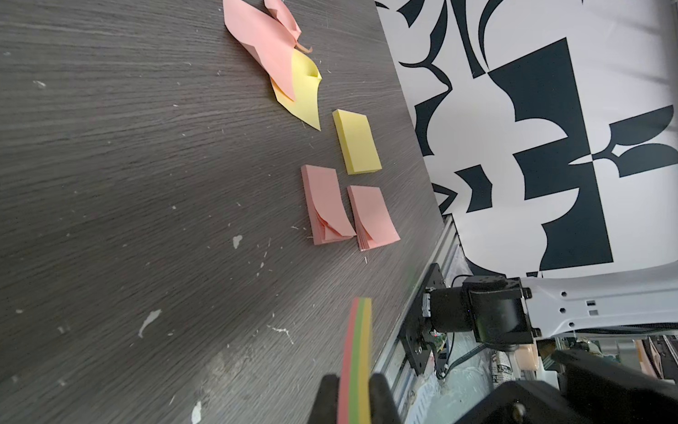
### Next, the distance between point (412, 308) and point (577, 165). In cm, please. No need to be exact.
46cm.

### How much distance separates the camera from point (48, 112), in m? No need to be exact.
0.16m.

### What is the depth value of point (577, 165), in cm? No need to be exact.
60cm.

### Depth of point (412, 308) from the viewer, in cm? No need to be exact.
45cm.

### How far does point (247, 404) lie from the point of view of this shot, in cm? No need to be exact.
21cm.

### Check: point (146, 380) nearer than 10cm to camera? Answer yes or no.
No.

